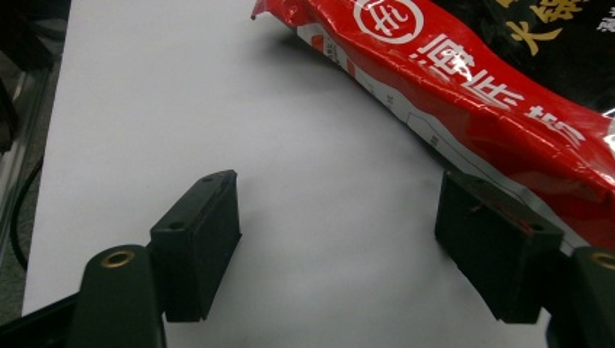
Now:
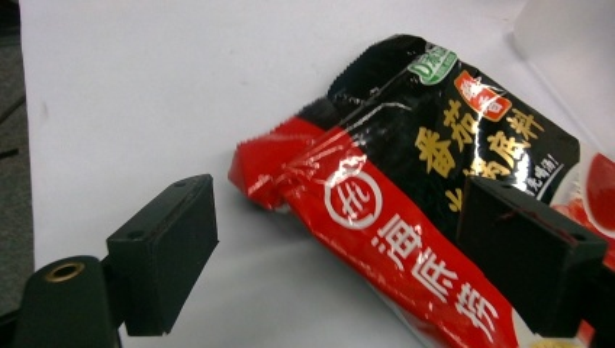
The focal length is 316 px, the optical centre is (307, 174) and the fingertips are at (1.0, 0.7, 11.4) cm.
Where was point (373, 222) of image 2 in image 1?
[412, 40]
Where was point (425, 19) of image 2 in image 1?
out of view
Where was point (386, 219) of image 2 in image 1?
[428, 39]
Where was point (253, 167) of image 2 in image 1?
out of view
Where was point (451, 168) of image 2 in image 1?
[514, 2]
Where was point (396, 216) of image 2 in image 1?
[442, 36]
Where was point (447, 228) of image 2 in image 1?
[509, 53]
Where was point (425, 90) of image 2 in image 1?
out of view
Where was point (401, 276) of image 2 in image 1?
[451, 85]
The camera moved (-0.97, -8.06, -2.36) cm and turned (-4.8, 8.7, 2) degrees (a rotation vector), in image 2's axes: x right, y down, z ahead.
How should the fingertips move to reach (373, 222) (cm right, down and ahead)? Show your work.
In image 1: (412, 40)
Lens distortion: small
Corrected for the turn = (412, 40) rotated by (4.8, -8.7, -2) degrees = (359, 10)
Shift in y = 10 − 222 = -212 px
Pixels from centre = 10 − 174 = -164 px
Depth = (focal length × move down − pixels from centre × move ahead) ÷ shift = (316 × (-8.06) − (-164) × (-2.36)) ÷ (-212) = (-2546.96 − 387.04) ÷ (-212) = -2934 ÷ (-212) = 13.8 cm
Right of the camera = (x − centre x) × depth ÷ focal length = (373 − 307) × 13.8 ÷ 316 = 2.9 cm
Down from the camera = (y − centre y) × depth ÷ focal length = (222 − 174) × 13.8 ÷ 316 = 2.1 cm
From the fingertips = (right, down, depth) − fingertips = (2.9, 2.1, 13.8) − (1.0, 0.7, 11.4) = (1.9, 1.4, 2.4) cm
Between the fingers? no
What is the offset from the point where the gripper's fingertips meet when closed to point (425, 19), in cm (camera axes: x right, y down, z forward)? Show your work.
In image 1: out of view, so can't triangulate
Estimated depth ≈ 23.4 cm
Right of the camera = (x − centre x) × depth ÷ focal length = (425 − 307) × 23.4 ÷ 316 = 8.7 cm
Down from the camera = (y − centre y) × depth ÷ focal length = (19 − 174) × 23.4 ÷ 316 = -11.5 cm
From the fingertips = (right, down, depth) − fingertips = (8.7, -11.5, 23.4) − (1.0, 0.7, 11.4) = (7.7, -12.2, 12.0) cm
Between the fingers? no
